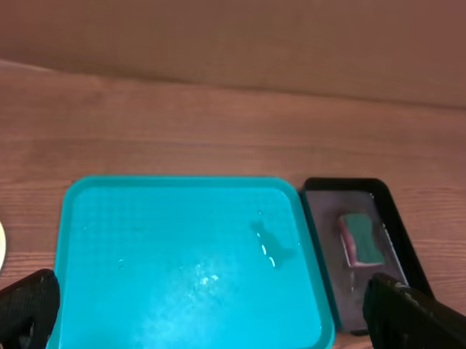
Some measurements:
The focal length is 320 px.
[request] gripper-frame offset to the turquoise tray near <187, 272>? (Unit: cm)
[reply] The hand-frame displacement from the fingertips to the turquoise tray near <187, 272> is 3.8 cm to the left, 27.9 cm down and 30.2 cm forward.
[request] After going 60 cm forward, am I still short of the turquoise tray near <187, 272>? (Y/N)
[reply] N
